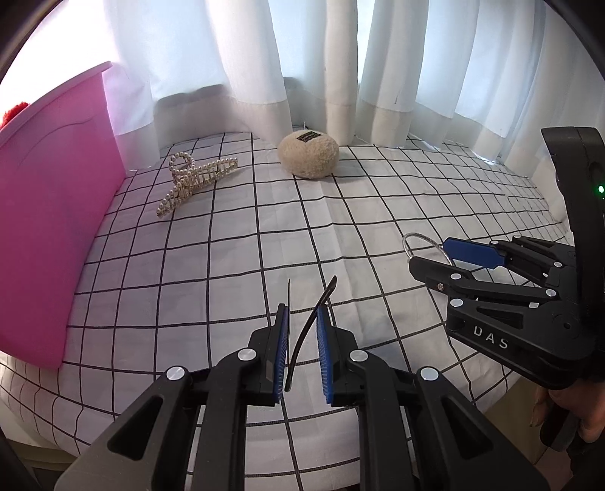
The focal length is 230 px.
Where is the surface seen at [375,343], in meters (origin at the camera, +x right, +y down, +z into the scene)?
(0.054, 0.067, 0.156)

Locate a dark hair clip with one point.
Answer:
(307, 328)

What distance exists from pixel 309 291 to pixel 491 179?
417 millimetres

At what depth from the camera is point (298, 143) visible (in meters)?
0.240

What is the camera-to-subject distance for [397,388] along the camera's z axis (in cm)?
6.2

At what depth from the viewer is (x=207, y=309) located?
0.165 meters

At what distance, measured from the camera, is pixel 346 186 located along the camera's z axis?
0.847 feet

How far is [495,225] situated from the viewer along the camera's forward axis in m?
0.243

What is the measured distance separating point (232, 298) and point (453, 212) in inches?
10.76

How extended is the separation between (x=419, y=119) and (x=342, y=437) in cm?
46.8

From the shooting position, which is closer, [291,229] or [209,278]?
[209,278]

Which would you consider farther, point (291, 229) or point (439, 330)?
point (291, 229)

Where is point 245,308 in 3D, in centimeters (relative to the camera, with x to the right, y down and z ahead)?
(-4.3, 4.2, 16.8)

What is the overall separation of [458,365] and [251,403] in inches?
6.67

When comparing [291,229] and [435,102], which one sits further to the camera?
[435,102]

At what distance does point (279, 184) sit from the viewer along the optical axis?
0.254 meters

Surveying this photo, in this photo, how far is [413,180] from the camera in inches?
10.91

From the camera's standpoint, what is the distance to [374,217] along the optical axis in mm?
232
